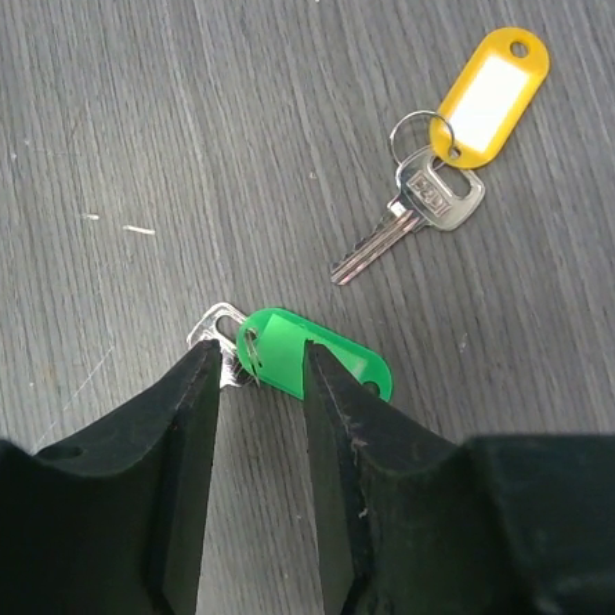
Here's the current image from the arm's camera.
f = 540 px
In reality, the yellow tag is 0.8 inches wide.
Along its longest axis, the yellow tag measures 1.8 inches.
The vector from the yellow tag located at (503, 75) to the green key located at (272, 335) has a length of 4.1 inches.
In this image, the depth of the green key is roughly 6.4 inches.
